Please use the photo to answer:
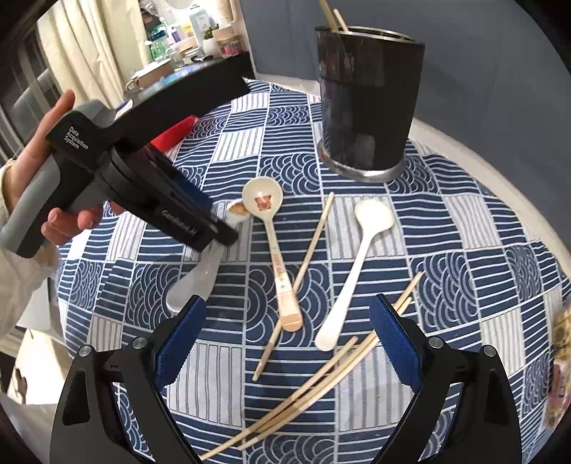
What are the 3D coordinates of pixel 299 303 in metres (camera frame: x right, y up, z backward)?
(0.012, -0.054, -0.175)

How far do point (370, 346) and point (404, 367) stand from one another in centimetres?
8.8

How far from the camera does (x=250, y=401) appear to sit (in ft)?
0.447

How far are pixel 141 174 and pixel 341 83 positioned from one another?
171 mm

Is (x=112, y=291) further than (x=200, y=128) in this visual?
No

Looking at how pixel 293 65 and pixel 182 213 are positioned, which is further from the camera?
pixel 293 65

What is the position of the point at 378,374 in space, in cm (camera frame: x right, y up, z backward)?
(7.2, -10.6, -13.4)

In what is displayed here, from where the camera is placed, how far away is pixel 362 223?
19.4 centimetres

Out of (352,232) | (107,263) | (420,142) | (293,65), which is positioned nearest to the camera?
(352,232)

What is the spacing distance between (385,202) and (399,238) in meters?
0.044

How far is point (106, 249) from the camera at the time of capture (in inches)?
9.25

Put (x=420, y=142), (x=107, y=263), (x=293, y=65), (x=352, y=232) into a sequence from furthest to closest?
(x=293, y=65) → (x=420, y=142) → (x=107, y=263) → (x=352, y=232)

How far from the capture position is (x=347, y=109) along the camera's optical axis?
6.74 inches

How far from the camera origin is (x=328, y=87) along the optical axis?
0.562 feet

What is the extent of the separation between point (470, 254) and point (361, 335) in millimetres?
145

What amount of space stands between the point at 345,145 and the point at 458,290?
7.23 inches

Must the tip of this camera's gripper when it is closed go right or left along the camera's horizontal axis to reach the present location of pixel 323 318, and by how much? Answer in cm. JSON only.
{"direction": "right", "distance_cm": 3.0}

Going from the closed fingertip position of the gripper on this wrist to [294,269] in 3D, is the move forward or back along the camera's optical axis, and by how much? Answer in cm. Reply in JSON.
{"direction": "forward", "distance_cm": 6.1}

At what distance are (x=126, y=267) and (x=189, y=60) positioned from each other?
26.23 inches

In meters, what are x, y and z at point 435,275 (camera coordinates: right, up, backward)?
(0.138, -0.035, -0.165)

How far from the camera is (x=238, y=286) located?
0.188m

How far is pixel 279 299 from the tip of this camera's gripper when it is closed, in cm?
4.3

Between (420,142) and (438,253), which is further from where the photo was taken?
(420,142)

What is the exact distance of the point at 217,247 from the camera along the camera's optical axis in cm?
21.1

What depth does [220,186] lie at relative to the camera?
25.5 centimetres

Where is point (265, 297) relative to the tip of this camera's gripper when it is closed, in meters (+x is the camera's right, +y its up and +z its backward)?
(-0.017, -0.014, -0.051)

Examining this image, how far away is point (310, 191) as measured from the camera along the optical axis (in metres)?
0.232
